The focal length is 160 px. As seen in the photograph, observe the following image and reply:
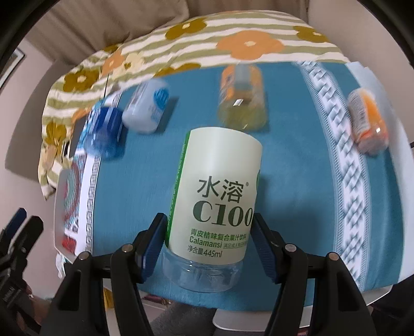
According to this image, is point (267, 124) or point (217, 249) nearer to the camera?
point (217, 249)

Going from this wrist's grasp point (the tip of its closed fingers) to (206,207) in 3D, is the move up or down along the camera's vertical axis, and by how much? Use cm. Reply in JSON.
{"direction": "up", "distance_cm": 1.9}

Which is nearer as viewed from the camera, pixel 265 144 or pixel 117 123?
pixel 265 144

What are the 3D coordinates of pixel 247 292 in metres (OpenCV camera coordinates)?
(0.048, 0.142, 0.150)

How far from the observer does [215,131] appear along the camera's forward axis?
0.312 feet

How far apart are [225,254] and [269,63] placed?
12.46 inches

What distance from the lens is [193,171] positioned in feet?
0.312

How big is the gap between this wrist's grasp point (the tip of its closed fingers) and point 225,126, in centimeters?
12.5

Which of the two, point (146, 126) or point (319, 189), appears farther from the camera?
point (146, 126)

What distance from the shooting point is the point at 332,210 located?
0.149 m

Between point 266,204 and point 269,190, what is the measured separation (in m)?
0.017

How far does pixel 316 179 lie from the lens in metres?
0.165

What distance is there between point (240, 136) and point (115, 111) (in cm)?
24.4

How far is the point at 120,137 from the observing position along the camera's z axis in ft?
0.857

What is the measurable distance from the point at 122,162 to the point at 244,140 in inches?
8.94

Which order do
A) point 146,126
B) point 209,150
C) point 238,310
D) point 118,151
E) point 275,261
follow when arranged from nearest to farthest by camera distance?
1. point 275,261
2. point 209,150
3. point 238,310
4. point 146,126
5. point 118,151

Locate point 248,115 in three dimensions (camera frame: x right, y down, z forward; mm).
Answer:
(46, -69, 166)

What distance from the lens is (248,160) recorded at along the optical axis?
0.096 m

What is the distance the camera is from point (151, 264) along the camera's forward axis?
0.243 feet

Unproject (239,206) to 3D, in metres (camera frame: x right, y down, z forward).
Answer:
(0.018, 0.017, 0.090)

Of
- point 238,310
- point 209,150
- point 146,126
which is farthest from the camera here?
point 146,126

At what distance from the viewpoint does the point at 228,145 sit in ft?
0.306

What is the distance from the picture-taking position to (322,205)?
155 millimetres

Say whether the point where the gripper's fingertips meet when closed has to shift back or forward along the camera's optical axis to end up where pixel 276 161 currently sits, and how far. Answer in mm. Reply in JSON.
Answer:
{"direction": "forward", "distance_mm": 55}

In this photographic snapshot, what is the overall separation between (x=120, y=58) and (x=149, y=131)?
0.998m

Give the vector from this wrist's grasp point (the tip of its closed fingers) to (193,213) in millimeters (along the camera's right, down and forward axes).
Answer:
(-9, -15, -40)

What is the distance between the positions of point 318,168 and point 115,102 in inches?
16.42
